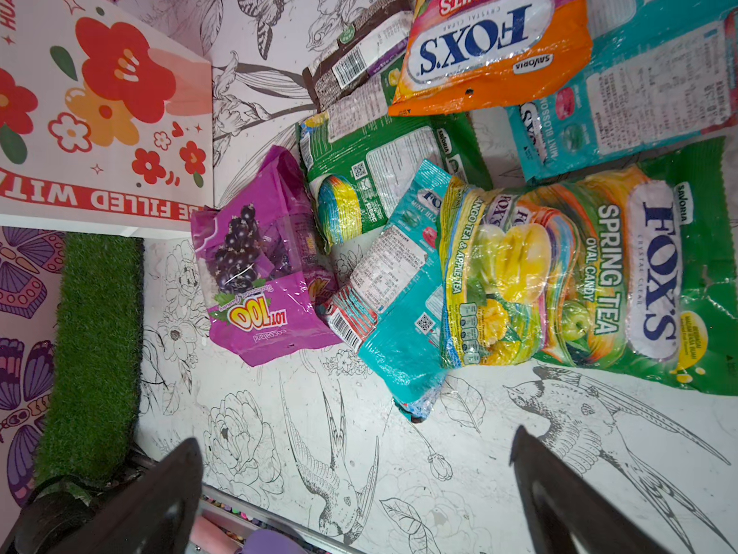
- Is the gripper located right or left of the bag at (x=494, y=53) in the camera view?
= left
- Which is closer to the fingertips of the gripper in this image, the purple grape pack at (x=265, y=277) or the green packet at (x=588, y=271)?
= green packet
- Against the purple grape pack at (x=265, y=277), is the teal packet at (x=385, y=310) positioned right or left in this shot?
= right
- Would the fingertips stop short of the teal packet at (x=385, y=310) with the gripper advancing 6.4 cm? Answer yes or no.
= Yes
- Relative to where the bag at (x=494, y=53) is in the frame, is the green packet at (x=588, y=271) up or down?
= down
